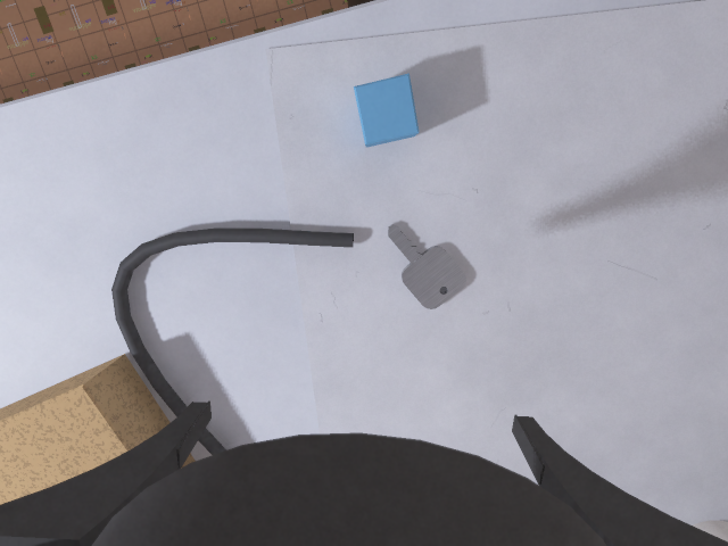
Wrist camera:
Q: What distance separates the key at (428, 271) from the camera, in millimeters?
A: 185
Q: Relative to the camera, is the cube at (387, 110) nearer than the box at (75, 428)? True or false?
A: true
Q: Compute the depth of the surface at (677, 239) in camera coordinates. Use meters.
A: 0.181
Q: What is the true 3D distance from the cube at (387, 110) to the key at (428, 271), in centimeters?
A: 7.4
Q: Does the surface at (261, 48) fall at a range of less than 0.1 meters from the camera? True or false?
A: false
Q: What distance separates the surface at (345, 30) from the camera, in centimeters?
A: 16.4
